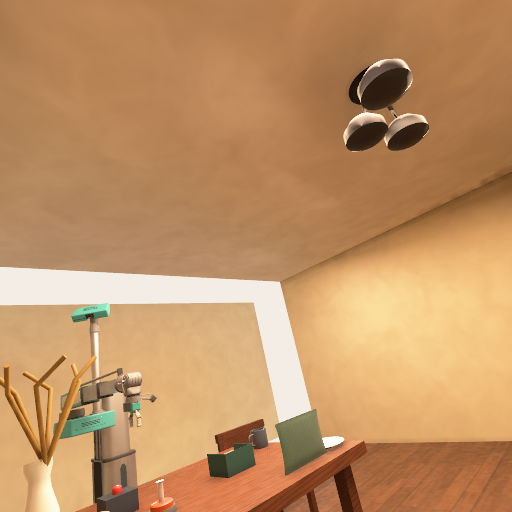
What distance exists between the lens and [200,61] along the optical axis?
1616 mm

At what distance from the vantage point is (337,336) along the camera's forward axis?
16.422ft

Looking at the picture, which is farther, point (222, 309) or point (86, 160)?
point (222, 309)

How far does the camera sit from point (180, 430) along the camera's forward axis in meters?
5.08

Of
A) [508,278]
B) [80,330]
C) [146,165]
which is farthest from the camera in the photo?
[80,330]

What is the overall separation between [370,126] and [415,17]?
0.54 m

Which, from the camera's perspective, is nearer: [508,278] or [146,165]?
[146,165]

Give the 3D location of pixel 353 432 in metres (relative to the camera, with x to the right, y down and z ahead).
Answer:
(1.416, 2.564, 4.675)

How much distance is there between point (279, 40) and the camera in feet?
5.25

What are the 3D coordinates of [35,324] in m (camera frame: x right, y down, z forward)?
(-2.979, 0.926, 4.349)

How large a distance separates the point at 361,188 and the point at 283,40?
1.92 m

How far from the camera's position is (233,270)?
4795 millimetres

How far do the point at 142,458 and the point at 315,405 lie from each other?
2.68 meters

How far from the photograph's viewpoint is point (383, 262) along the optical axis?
4.58 metres

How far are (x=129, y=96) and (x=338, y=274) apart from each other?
407.8 centimetres

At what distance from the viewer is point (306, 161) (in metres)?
2.60

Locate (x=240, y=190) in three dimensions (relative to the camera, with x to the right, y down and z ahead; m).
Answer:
(-0.135, -0.570, 2.800)

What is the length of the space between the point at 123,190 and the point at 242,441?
2.27m

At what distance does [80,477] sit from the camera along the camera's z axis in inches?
158.78

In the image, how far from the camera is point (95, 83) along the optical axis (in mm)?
1607

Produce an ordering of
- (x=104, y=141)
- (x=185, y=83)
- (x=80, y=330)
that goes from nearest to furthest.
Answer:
(x=185, y=83), (x=104, y=141), (x=80, y=330)

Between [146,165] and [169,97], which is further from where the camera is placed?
[146,165]

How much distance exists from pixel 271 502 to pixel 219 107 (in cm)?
191.1
